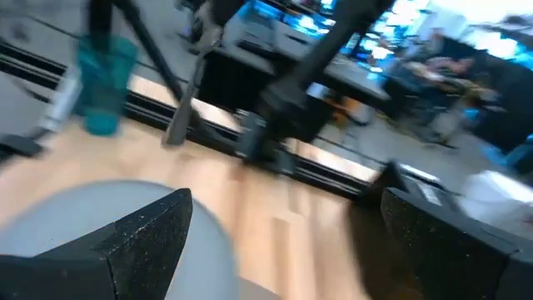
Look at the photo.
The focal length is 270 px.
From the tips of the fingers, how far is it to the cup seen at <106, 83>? 17.6 inches.
